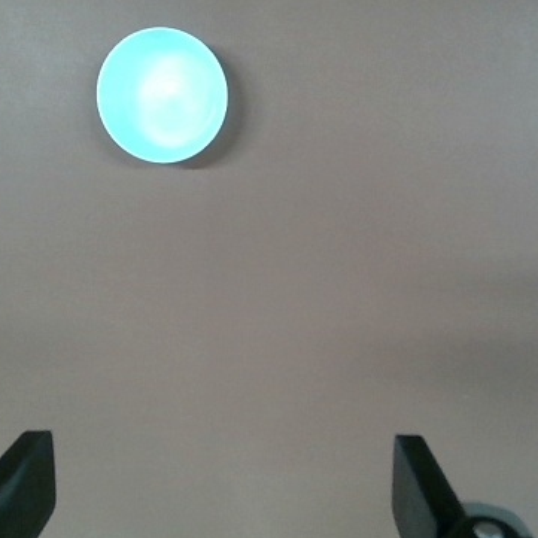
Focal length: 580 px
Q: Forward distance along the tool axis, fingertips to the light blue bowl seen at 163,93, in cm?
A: 41.1 cm forward.
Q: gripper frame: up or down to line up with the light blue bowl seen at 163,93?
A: Shift up.
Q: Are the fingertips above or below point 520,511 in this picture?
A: In the picture, the fingertips are above point 520,511.
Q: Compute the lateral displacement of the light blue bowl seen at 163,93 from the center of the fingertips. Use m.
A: 0.086 m left, more or less.
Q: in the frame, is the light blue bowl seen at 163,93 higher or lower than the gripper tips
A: In the frame, the light blue bowl seen at 163,93 appears higher than the gripper tips.
